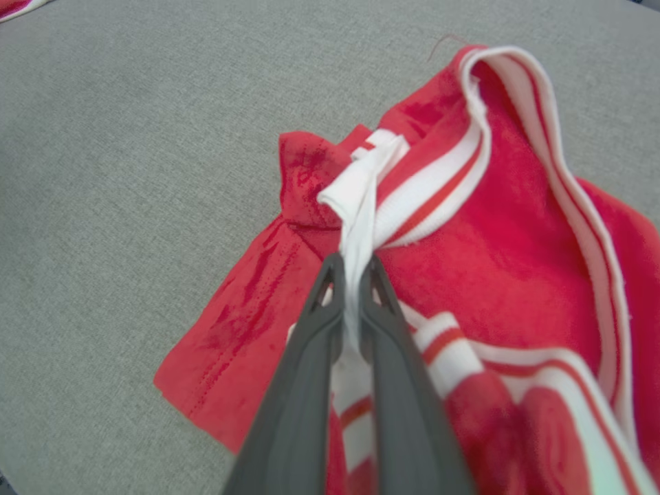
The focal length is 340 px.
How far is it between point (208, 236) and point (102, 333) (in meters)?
0.073

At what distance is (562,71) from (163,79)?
0.253m

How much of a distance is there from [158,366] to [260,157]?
0.119 meters

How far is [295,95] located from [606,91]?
0.183 metres

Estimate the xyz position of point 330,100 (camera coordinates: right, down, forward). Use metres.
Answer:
(0.000, -0.088, 0.199)

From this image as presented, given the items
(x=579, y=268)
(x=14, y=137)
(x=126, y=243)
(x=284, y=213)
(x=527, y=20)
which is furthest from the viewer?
(x=14, y=137)

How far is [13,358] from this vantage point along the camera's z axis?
18.6 cm

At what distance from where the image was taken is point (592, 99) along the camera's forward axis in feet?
0.579

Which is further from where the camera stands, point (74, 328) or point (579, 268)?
point (74, 328)

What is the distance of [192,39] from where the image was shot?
0.785 ft

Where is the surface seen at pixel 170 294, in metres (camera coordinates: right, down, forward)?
(-0.081, 0.024, 0.176)

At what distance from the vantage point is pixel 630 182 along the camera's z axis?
15.5 cm

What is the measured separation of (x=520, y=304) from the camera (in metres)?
0.129

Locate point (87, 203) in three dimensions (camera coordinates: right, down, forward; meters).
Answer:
(-0.142, -0.026, 0.205)

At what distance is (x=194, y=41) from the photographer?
9.36 inches

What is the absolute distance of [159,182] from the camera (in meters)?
0.199

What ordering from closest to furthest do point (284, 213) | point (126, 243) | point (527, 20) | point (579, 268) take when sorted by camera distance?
point (579, 268) < point (284, 213) < point (126, 243) < point (527, 20)

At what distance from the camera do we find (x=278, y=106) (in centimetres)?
20.3

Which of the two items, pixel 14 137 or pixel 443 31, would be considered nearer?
pixel 443 31

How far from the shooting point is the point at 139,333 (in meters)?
0.174

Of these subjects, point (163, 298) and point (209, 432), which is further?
point (163, 298)

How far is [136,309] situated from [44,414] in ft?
0.228

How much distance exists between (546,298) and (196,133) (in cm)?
20.5
